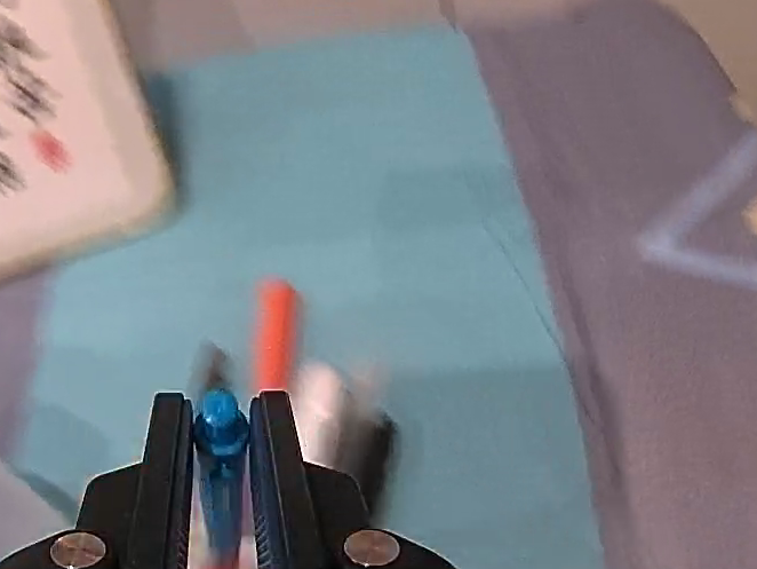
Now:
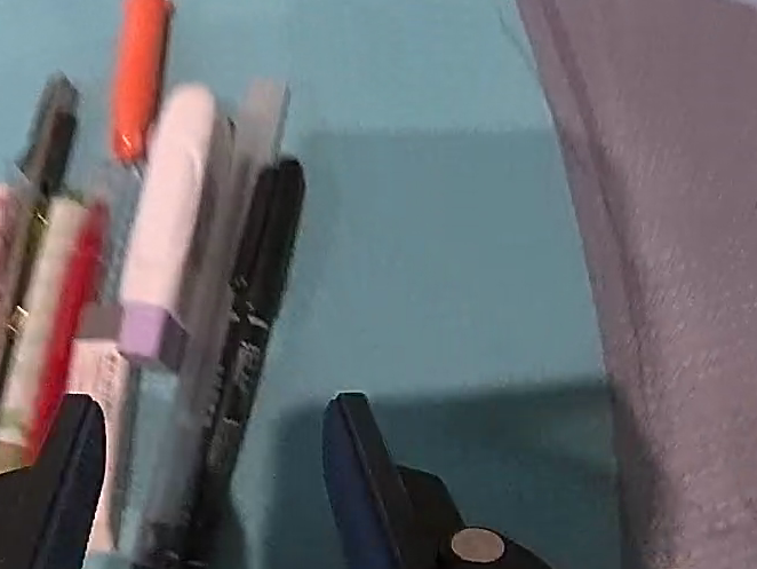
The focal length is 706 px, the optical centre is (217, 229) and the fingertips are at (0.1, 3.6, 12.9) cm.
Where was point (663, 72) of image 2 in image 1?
[657, 345]
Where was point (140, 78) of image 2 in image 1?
[274, 350]
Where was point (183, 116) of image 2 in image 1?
[314, 385]
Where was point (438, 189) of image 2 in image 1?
[491, 442]
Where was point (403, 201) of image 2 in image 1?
[466, 449]
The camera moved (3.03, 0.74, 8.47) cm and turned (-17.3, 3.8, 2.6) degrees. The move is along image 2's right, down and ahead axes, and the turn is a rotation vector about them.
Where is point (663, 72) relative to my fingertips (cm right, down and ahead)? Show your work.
Same point in image 1: (657, 345)
Lens distortion: too large to triangulate
Depth ≈ 18.1 cm
Right of the camera ≈ 13.7 cm
Down from the camera ≈ -4.8 cm
From the fingertips = (right, down, depth) − fingertips = (13.7, -4.8, 18.1) − (0.1, 3.6, 12.9) = (13.6, -8.4, 5.2) cm
Between the fingers? no
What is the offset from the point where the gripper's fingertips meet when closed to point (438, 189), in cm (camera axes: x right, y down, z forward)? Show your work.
Same point in image 1: (491, 442)
Lens distortion: too large to triangulate
Depth ≈ 18.5 cm
Right of the camera ≈ 6.0 cm
Down from the camera ≈ -1.1 cm
From the fingertips = (right, down, depth) − fingertips = (6.0, -1.1, 18.5) − (0.1, 3.6, 12.9) = (5.9, -4.7, 5.6) cm
Between the fingers? no
